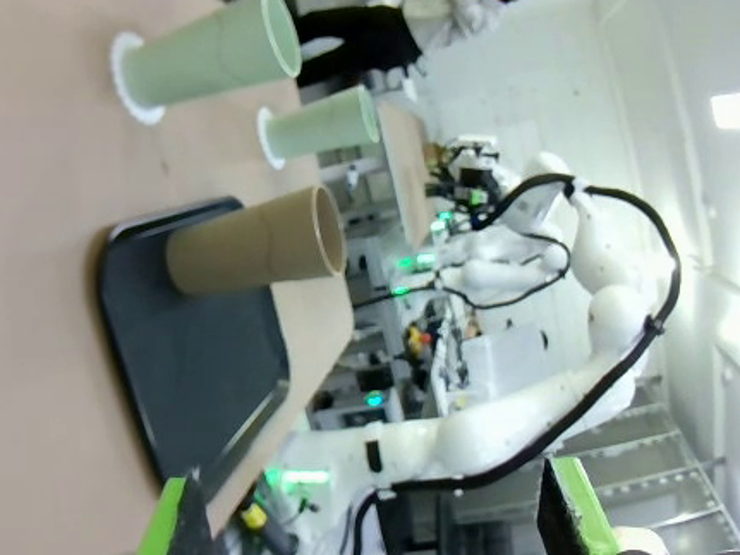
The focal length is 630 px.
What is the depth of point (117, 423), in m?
0.474
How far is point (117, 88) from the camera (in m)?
0.564
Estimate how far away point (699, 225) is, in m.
3.722
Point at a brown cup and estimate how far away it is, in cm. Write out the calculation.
Location: (254, 248)
Edges: (167, 254), (342, 229)
Size in pixels = √((342 − 167)² + (254 − 229)²) = 177 px
Real size ≈ 17.2 cm
Depth = focal length × real size / size in pixels = 630 × 17.2 / 177 = 61.2 cm
